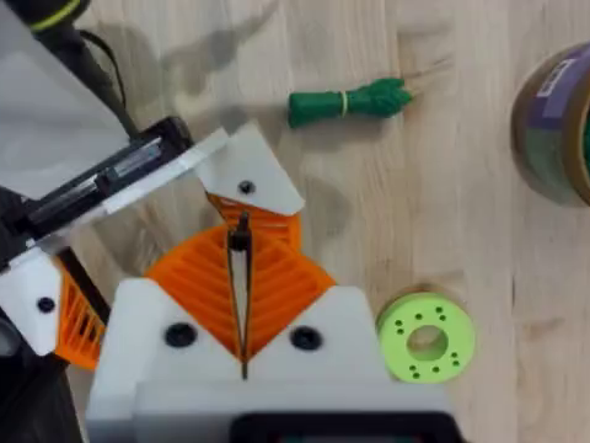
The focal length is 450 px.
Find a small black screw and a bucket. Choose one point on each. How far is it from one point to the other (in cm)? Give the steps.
Small black screw: at (180, 334), depth ~ 13.8 cm
Bucket: at (553, 100), depth ~ 32.6 cm
Offset across the image ~ 27.7 cm
Depth offset = 32.6 - 13.8 = 18.8 cm
Straight-line distance = sqrt(offset across the image**2 + depth offset**2) = sqrt(27.7**2 + 18.8**2) = 33.5 cm
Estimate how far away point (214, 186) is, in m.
0.24
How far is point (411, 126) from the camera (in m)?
0.40
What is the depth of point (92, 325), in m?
0.27
